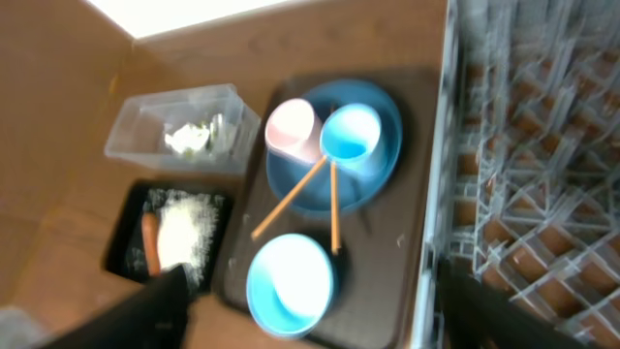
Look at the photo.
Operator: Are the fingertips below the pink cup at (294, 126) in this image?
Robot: yes
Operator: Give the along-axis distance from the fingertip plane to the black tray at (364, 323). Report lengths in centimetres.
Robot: 19.8 cm
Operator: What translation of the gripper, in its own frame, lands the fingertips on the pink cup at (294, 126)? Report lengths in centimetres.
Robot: 2.1 cm left, then 5.5 cm down, then 36.6 cm forward
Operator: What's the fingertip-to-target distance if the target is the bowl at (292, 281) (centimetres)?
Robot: 36.6 cm
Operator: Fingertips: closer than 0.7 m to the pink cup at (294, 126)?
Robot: yes
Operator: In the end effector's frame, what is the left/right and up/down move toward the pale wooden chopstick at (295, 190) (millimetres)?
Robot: 17 mm left, then 130 mm down
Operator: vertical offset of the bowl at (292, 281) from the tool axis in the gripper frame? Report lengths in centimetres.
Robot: 25.0 cm down
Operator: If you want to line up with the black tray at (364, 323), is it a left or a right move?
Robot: right
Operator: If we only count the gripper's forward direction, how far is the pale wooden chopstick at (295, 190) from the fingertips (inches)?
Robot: 12.2 in
